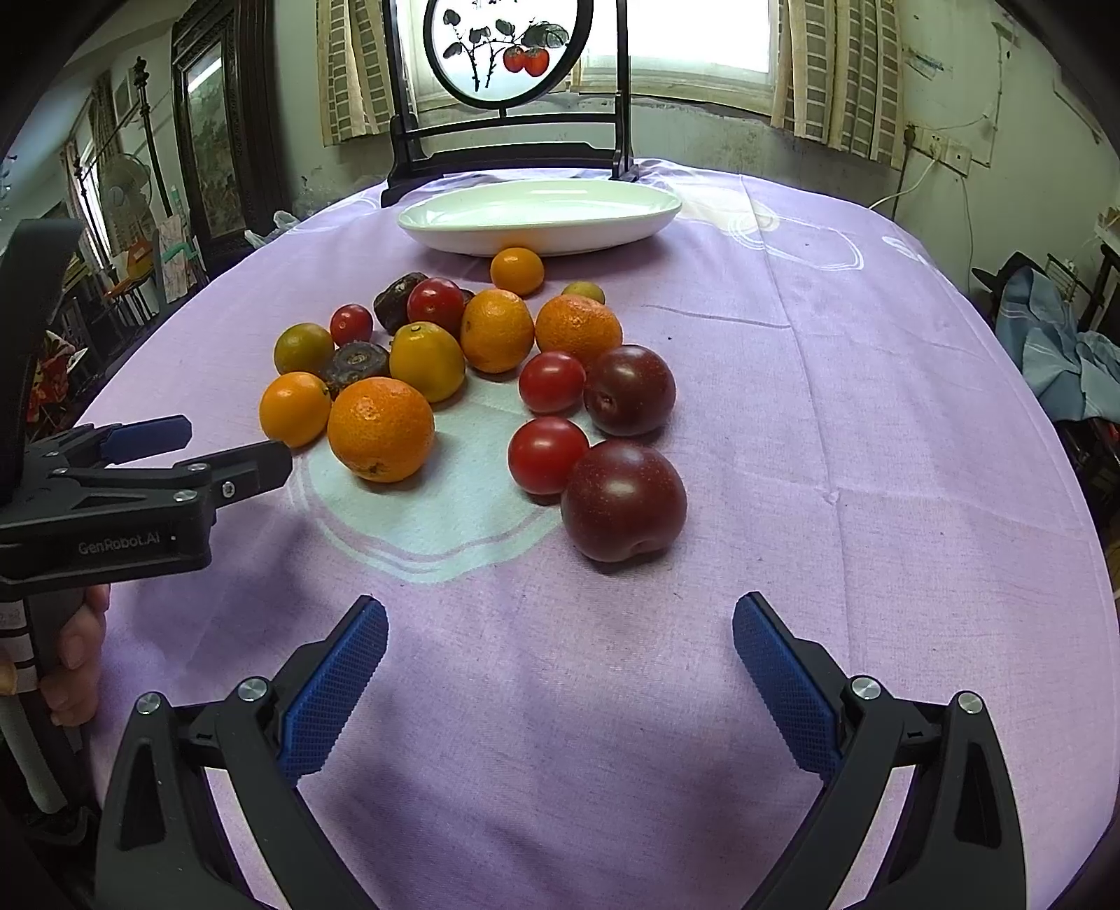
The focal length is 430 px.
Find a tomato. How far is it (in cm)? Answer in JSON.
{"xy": [546, 446], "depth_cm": 15.4}
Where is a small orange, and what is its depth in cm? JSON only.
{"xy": [293, 409], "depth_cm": 17.2}
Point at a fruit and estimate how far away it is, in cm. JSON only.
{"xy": [383, 425], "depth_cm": 14.9}
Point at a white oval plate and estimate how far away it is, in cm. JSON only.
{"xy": [534, 206], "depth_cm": 39.8}
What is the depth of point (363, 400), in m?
0.152
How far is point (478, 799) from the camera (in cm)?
9.7
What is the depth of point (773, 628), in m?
0.092
